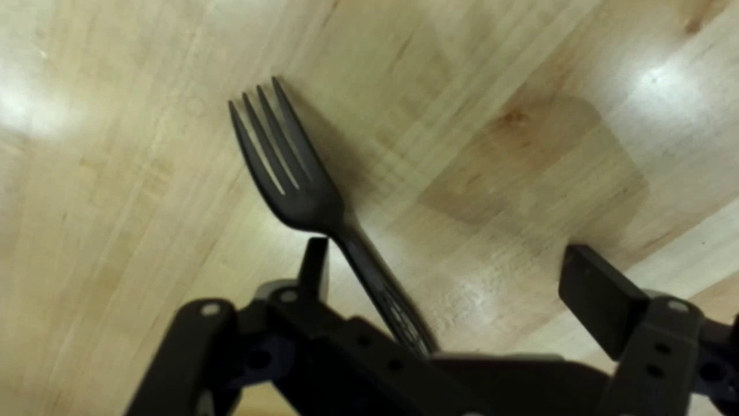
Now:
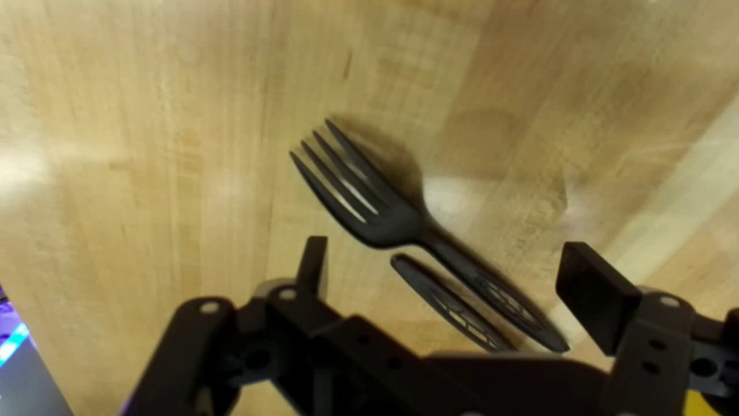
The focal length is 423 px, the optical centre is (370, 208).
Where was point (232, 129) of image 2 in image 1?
[207, 173]
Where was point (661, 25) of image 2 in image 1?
[558, 225]
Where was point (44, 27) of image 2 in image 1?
[78, 38]
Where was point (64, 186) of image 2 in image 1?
[26, 161]
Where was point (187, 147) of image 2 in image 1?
[160, 173]
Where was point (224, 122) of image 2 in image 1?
[202, 166]
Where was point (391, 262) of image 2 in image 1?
hidden
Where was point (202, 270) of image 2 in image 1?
[124, 276]
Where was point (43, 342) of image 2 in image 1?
out of view
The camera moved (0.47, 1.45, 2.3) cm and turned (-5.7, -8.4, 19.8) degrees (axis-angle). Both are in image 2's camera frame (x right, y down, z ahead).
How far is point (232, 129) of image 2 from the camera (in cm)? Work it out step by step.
In image 1: (207, 173)
Lens distortion: small
Corrected for the turn = (207, 173) rotated by (5.7, 8.4, -19.8) degrees = (264, 179)
Shift in y = 179 - 129 = 50 px
Pixels from centre = 179 - 208 = -29 px
Depth = (focal length * move down - pixels from centre * move ahead) / shift = (423 * 1.45 - (-29) * 2.3) / 50 = (613.35 - (-66.7)) / 50 = 680.05 / 50 = 13.6 cm
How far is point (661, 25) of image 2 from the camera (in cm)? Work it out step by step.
In image 1: (558, 225)
Lens distortion: small
Corrected for the turn = (558, 225) rotated by (5.7, 8.4, -19.8) degrees = (625, 101)
Shift in y = 101 - 25 = 76 px
Pixels from centre = 101 - 208 = -107 px
Depth = (focal length * move down - pixels from centre * move ahead) / shift = (423 * 1.45 - (-107) * 2.3) / 76 = (613.35 - (-246.1)) / 76 = 859.45 / 76 = 11.3 cm
